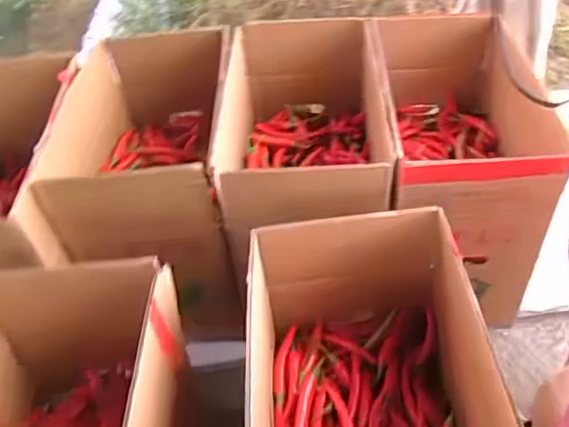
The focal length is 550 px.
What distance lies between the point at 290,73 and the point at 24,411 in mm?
897

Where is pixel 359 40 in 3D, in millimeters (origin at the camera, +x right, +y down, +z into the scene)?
(181, -418, 1286)

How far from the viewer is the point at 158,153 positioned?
4.274ft

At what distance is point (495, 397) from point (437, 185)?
336 millimetres

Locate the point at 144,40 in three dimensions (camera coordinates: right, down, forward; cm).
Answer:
(-32.6, -40.4, 125.1)

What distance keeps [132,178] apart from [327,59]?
0.636m

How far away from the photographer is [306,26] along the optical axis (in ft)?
4.073

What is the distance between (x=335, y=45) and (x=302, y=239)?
596mm

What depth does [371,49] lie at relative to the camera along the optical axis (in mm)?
1291

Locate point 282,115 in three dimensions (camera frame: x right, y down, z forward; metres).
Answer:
(-0.006, -0.262, 1.448)

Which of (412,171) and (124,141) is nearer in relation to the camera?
(412,171)

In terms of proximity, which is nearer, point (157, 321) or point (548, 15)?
point (157, 321)

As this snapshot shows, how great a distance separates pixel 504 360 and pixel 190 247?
76.0 centimetres

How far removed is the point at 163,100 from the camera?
138.7 centimetres

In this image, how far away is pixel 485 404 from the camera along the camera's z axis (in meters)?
0.798

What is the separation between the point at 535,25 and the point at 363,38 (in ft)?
1.493

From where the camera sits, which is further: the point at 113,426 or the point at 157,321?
the point at 113,426

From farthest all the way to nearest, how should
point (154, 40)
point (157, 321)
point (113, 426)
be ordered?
1. point (154, 40)
2. point (113, 426)
3. point (157, 321)

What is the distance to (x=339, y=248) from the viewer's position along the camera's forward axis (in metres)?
0.940

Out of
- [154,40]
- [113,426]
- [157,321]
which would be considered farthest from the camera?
[154,40]

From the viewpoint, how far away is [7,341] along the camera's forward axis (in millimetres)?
942

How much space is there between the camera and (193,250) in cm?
121.5

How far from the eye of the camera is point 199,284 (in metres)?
1.253
